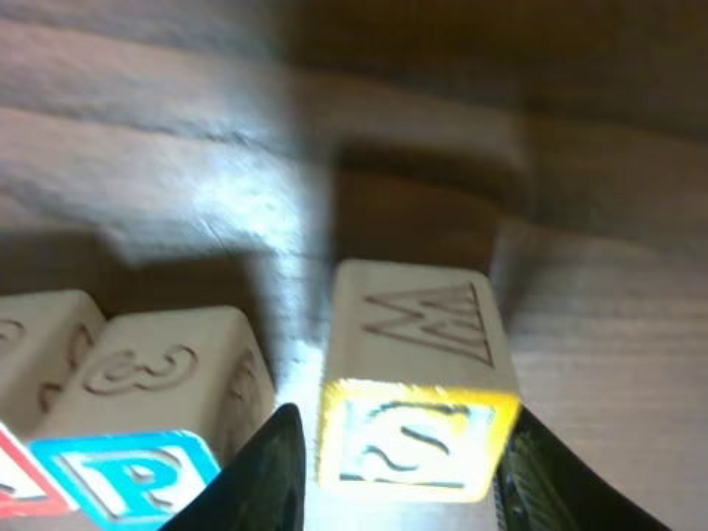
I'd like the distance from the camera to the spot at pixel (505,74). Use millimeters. roughly 71 mm
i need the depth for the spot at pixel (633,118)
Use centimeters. roughly 7.4 cm
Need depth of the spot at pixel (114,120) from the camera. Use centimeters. roughly 7.9 cm
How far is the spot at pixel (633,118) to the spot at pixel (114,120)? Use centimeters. roughly 8.4 cm
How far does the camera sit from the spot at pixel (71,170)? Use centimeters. roughly 8.5 cm
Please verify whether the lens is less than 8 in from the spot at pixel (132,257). yes
